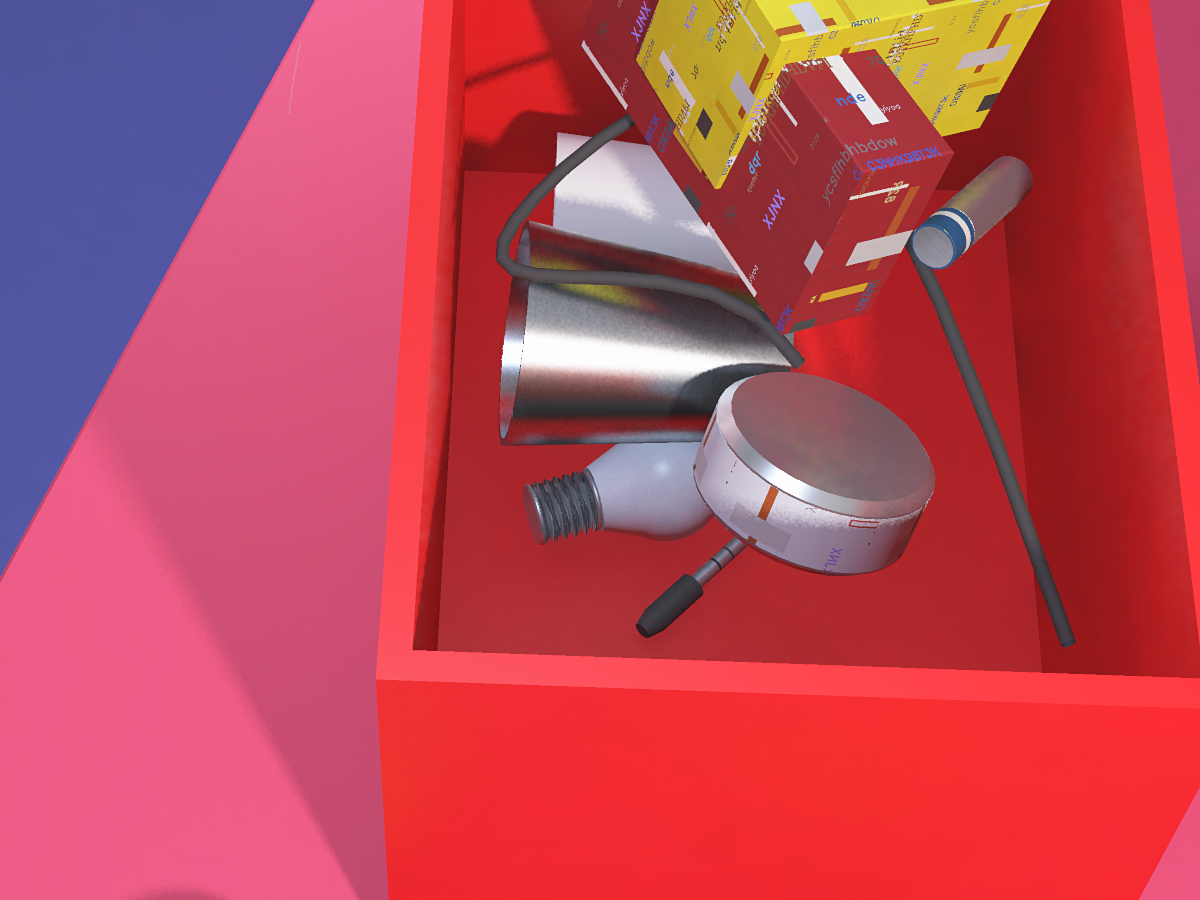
What's the depth of the cup @ 619,347 in this frame? In m, please.

0.981

Range to the box @ 795,172? In m, please.

0.913

How far into the scene is the spot at pixel 915,517, counting from the camera? In m, please.

0.950

